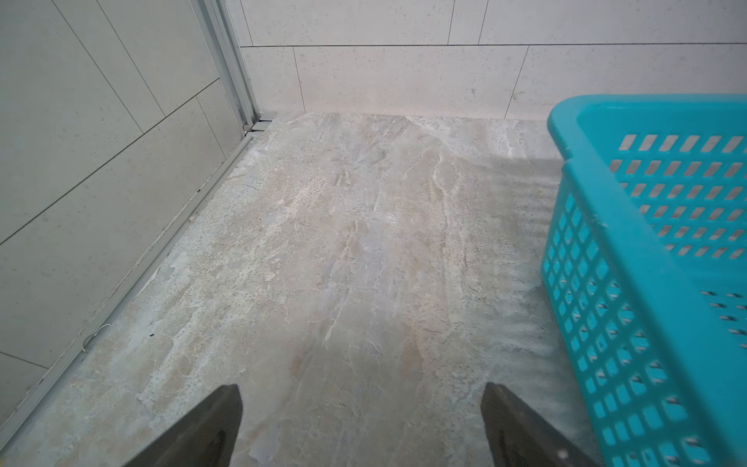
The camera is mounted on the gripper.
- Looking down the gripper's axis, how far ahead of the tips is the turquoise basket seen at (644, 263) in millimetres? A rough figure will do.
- The turquoise basket: 15 mm.
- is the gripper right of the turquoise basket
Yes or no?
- No
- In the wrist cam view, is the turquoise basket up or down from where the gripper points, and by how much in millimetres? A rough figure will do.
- It's 39 mm up.
